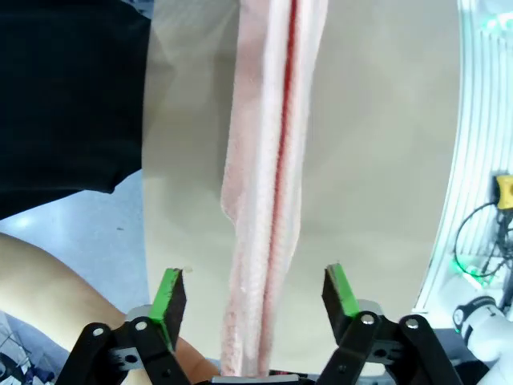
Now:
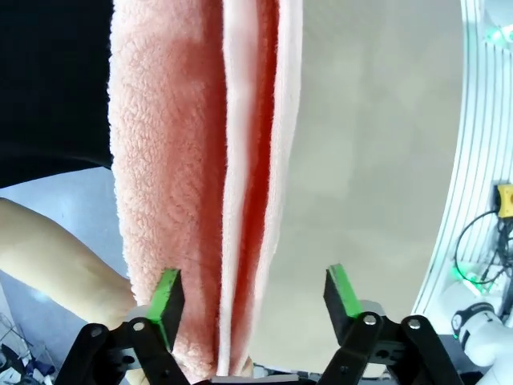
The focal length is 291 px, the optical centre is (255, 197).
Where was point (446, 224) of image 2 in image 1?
[444, 217]
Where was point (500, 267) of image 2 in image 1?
[500, 259]
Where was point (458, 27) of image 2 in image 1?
[454, 15]
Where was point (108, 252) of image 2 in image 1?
[101, 255]
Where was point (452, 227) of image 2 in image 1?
[451, 220]
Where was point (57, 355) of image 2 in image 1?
[56, 361]
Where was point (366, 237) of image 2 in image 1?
[364, 234]
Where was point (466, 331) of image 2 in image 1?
[469, 326]
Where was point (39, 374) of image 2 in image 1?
[39, 381]
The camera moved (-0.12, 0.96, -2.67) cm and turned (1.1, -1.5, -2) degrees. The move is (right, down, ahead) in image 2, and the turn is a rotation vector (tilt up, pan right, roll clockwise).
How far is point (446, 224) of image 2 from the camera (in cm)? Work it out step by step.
Same point in image 1: (444, 217)
Lens distortion: too large to triangulate
Estimated depth: about 63.2 cm
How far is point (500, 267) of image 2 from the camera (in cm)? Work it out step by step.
Same point in image 1: (500, 259)
Lens distortion: too large to triangulate
Estimated depth: about 59.3 cm
